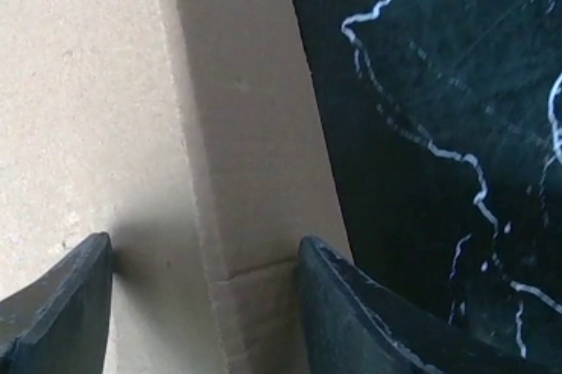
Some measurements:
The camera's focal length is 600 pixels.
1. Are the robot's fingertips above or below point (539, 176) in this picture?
Below.
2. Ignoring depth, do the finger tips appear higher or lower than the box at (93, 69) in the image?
Lower.
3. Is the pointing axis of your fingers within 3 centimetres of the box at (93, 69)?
no
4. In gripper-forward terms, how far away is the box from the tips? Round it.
Approx. 3 centimetres.
